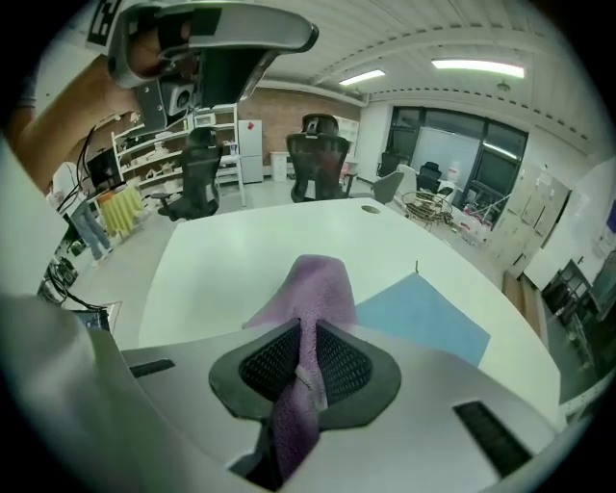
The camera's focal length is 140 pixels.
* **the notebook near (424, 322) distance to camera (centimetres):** 13.3
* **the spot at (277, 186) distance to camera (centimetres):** 324.2
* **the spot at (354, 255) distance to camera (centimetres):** 23.7
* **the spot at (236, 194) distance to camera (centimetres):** 276.8
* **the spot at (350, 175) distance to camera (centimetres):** 130.3
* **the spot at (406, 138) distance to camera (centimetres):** 290.8
